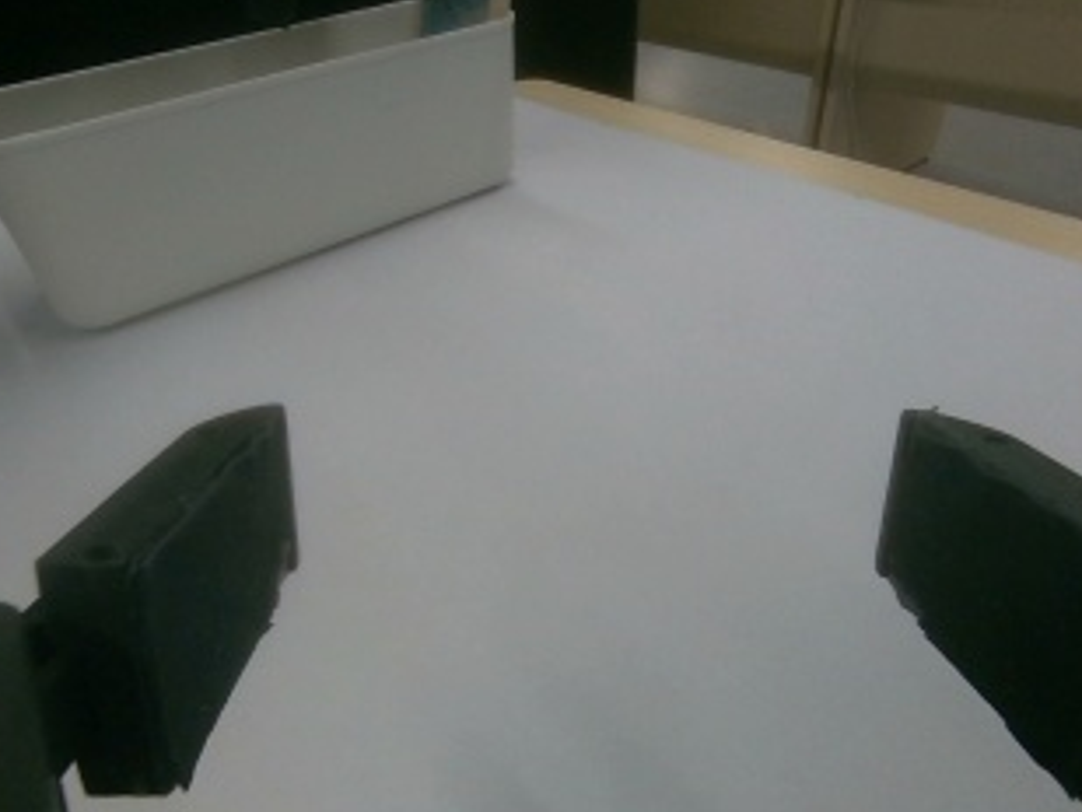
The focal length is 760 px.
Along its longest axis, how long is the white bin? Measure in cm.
25.7 cm
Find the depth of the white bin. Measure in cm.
34.1 cm
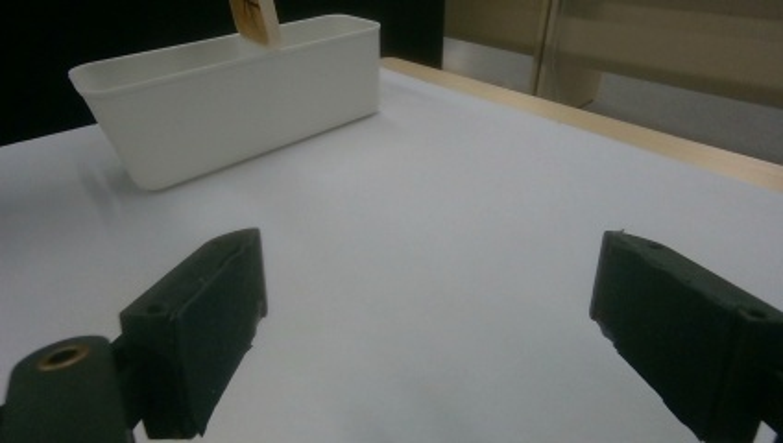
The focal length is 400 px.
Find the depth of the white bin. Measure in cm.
33.6 cm
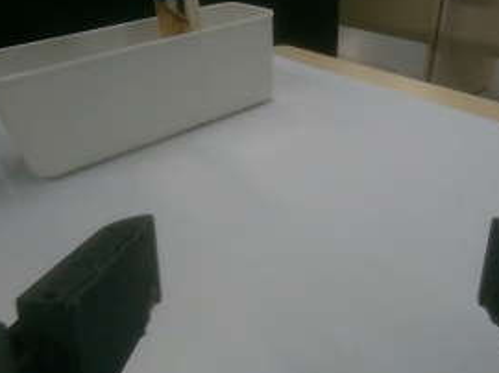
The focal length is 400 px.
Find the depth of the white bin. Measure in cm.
34.2 cm
